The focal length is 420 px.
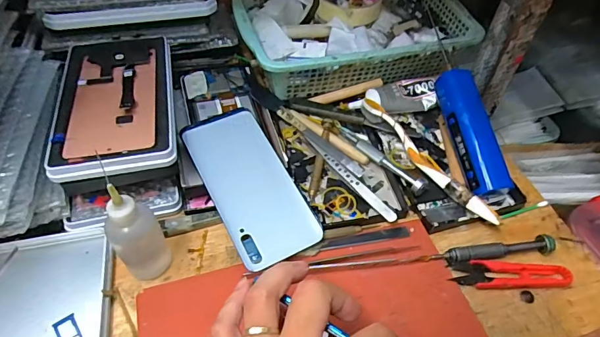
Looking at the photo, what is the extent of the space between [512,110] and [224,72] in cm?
41.9

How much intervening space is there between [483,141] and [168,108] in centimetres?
29.5

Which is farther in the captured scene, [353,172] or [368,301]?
[353,172]

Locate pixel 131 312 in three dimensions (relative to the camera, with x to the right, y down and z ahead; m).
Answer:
(-0.132, 0.113, 0.326)

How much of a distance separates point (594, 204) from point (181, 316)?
435mm

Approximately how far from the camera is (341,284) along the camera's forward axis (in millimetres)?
340

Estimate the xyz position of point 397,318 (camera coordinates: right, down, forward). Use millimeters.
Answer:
(76, 117, 325)

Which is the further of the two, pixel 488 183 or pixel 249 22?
pixel 249 22

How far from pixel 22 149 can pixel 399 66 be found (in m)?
0.376

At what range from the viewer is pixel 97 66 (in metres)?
0.408

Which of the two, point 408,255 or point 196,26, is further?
point 196,26

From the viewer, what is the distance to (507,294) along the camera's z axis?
0.346 metres

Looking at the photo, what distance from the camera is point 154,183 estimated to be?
0.386m

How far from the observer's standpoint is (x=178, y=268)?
1.147 feet

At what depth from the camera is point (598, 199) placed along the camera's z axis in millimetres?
451

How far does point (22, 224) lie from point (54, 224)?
3.6cm

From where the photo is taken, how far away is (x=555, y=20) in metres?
0.870

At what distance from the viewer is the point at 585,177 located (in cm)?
53.5

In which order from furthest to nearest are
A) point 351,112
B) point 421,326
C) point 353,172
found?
1. point 351,112
2. point 353,172
3. point 421,326

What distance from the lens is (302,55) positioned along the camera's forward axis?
444 millimetres

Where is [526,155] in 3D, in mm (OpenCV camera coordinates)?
(308, -17, 565)

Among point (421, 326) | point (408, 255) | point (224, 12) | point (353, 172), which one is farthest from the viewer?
point (224, 12)

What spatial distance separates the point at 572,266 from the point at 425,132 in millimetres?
187
